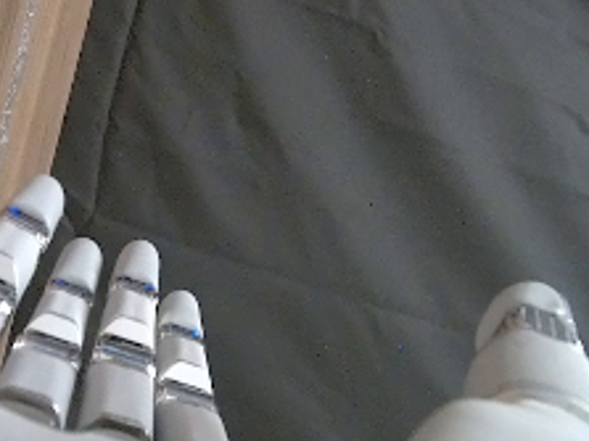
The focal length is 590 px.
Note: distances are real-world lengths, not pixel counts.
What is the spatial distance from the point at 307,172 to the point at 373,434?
0.35 metres

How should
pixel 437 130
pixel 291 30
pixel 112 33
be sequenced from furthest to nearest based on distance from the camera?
pixel 437 130
pixel 291 30
pixel 112 33

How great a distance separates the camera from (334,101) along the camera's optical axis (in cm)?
76.7

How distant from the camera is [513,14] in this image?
825mm

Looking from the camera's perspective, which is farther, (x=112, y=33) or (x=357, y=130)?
(x=357, y=130)

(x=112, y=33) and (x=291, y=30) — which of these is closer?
(x=112, y=33)

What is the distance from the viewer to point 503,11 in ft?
2.69

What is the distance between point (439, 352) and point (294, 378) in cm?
20.2

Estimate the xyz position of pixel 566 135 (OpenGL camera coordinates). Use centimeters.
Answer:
(34.1, 9.5, -85.8)

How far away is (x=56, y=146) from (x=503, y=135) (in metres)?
0.56

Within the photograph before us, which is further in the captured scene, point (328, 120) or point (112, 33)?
point (328, 120)

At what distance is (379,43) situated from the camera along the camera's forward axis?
0.78m

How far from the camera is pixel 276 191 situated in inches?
29.66

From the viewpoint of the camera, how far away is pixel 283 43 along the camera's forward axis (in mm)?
744

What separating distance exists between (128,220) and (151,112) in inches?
4.87

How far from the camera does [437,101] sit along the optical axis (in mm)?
805

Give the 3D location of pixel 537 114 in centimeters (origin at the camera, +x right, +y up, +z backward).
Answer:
(30.0, 11.9, -84.5)

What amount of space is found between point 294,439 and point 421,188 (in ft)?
1.15

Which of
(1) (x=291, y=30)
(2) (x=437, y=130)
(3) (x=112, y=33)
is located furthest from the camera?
(2) (x=437, y=130)

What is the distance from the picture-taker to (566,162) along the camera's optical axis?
2.825ft

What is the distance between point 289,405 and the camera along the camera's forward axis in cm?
78.4

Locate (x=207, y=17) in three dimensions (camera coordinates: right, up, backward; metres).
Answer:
(-0.109, 0.220, -0.715)

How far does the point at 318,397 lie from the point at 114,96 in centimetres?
44.7
